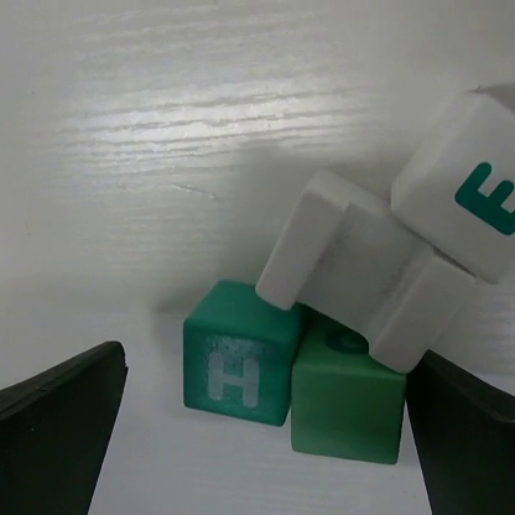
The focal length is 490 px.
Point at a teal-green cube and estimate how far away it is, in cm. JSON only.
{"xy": [240, 339], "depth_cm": 12.5}
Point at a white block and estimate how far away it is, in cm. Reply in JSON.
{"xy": [485, 185], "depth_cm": 9.9}
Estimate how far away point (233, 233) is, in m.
0.147
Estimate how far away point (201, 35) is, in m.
0.127
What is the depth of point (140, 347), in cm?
17.1
